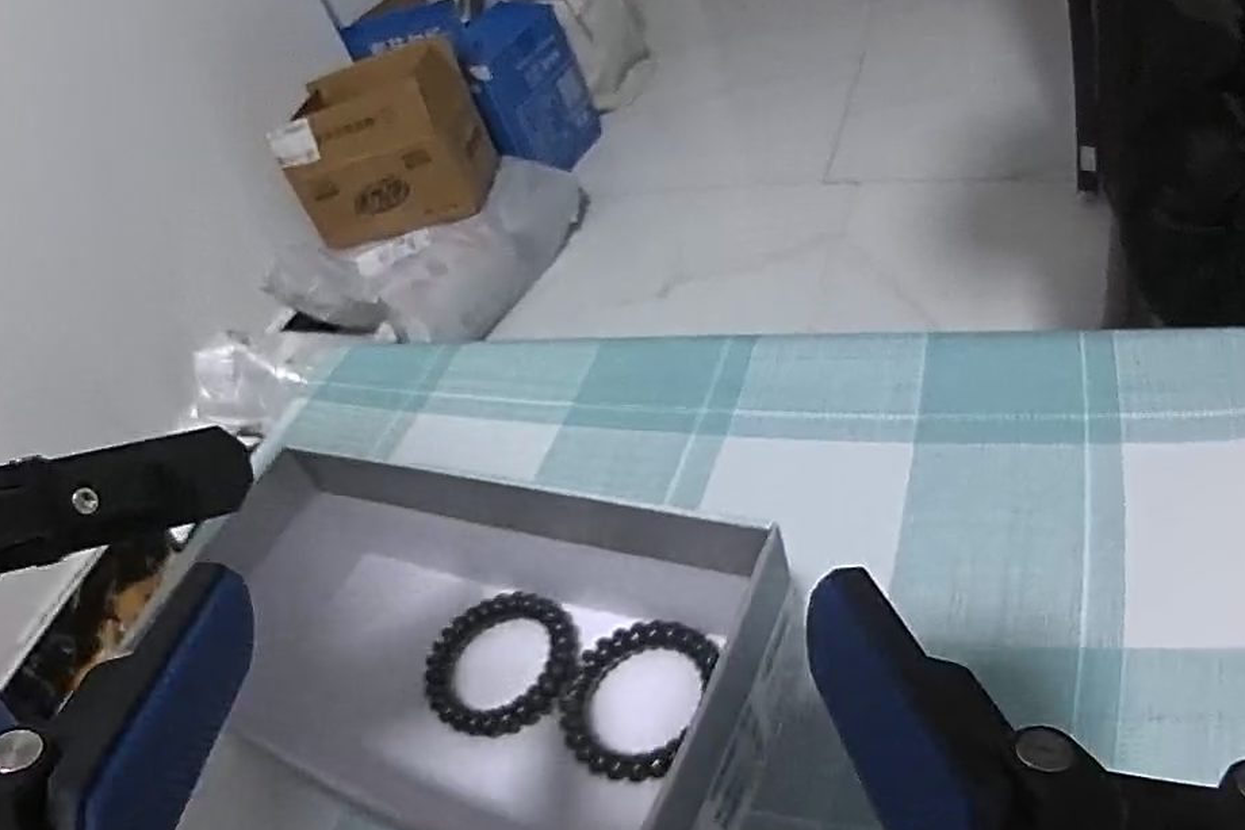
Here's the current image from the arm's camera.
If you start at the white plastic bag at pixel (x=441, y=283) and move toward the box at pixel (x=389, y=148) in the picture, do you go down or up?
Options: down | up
up
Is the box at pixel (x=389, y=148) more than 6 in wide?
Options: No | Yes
Yes
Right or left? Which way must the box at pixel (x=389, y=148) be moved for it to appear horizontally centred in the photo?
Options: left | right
right
